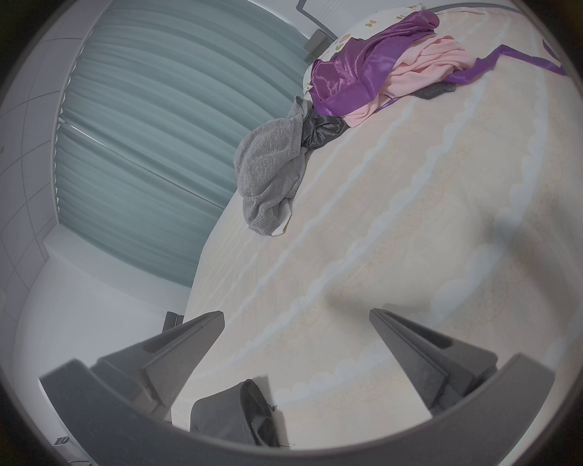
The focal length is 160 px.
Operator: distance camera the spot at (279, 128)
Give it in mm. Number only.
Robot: 275
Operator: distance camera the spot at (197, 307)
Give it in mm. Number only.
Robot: 588
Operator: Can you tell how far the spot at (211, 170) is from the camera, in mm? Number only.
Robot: 1326
